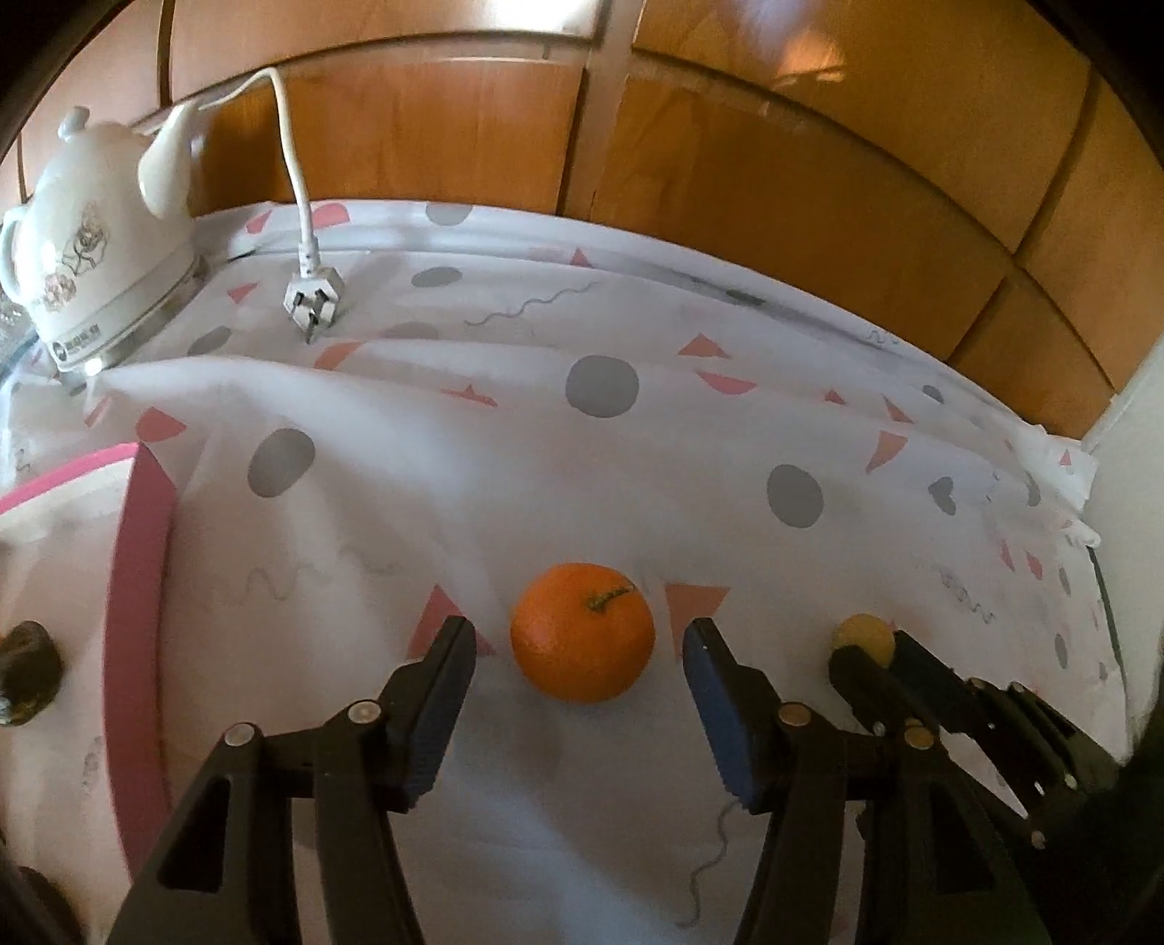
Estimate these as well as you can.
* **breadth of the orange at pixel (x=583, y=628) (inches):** 1.4
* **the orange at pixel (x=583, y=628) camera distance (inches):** 4.1
